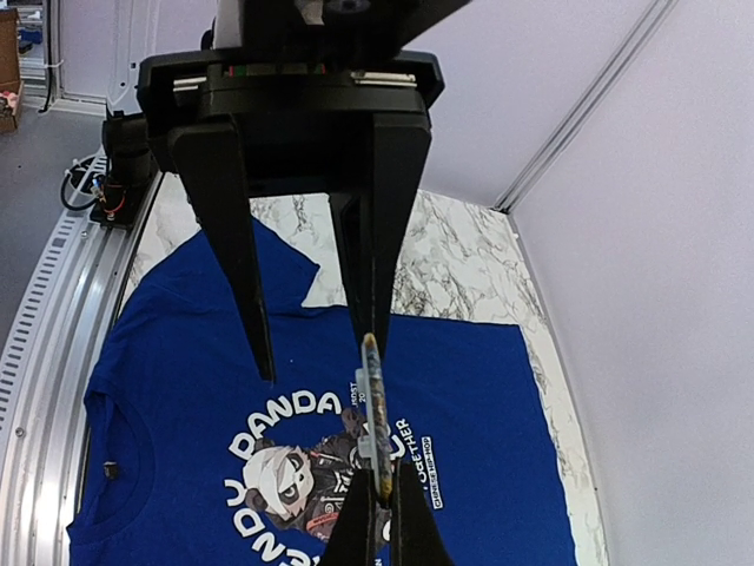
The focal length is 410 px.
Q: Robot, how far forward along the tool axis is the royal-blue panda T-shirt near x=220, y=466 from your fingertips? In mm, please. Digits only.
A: 190
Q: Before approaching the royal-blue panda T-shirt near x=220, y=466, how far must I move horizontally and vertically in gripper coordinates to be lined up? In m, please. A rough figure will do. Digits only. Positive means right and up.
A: (-0.15, -0.25)
